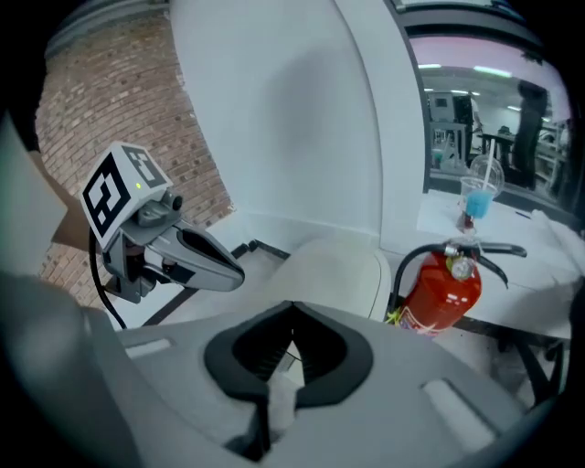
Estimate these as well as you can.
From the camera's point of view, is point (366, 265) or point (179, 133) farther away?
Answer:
point (179, 133)
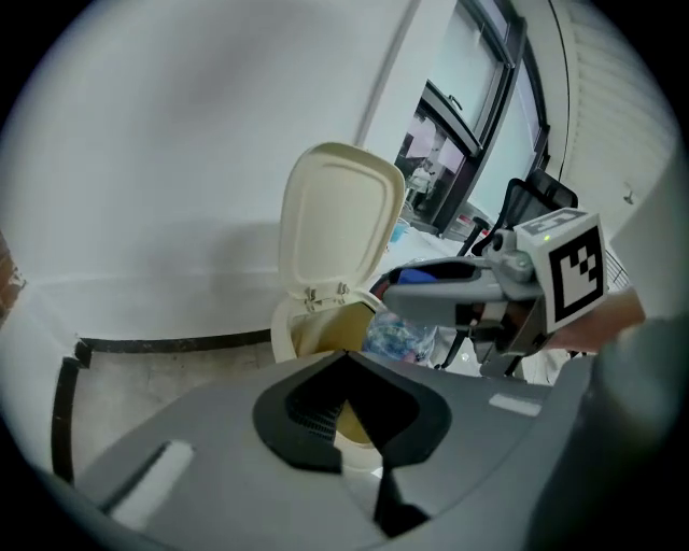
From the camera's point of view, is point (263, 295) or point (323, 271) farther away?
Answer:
point (263, 295)
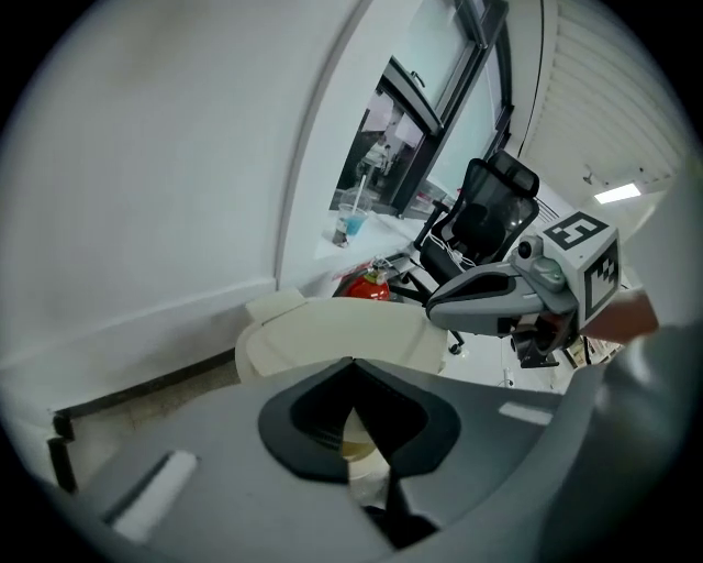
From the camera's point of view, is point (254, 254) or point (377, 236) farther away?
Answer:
point (377, 236)
